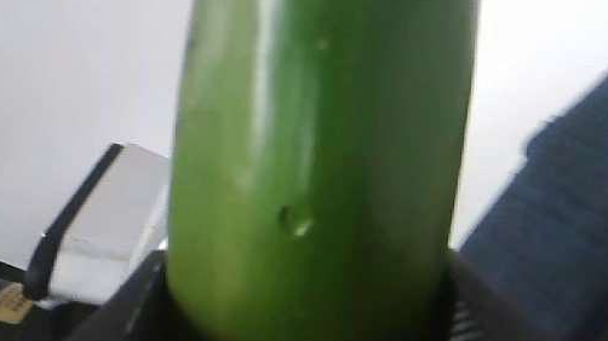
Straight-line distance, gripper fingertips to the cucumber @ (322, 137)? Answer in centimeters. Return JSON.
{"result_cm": 5.3}
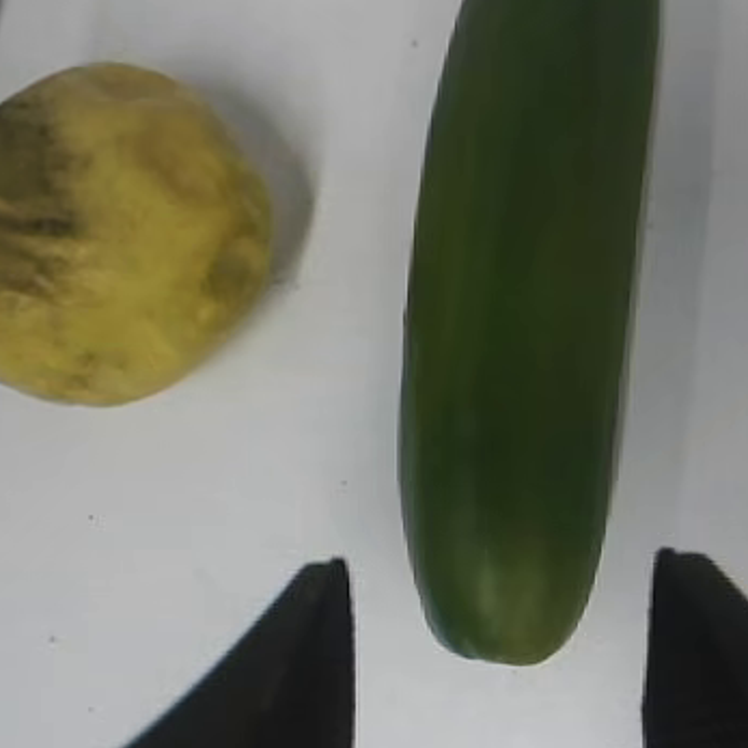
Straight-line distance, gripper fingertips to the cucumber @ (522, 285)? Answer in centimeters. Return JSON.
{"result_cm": 9.9}
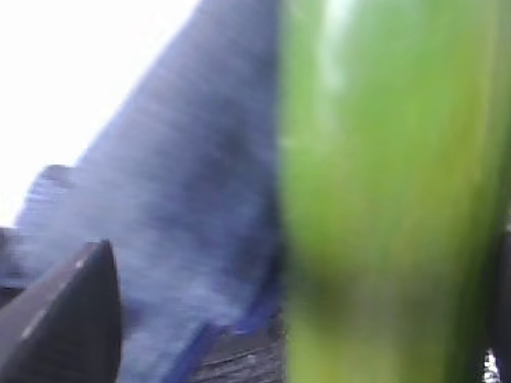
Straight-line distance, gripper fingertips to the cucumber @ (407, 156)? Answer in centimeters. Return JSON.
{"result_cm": 3.3}
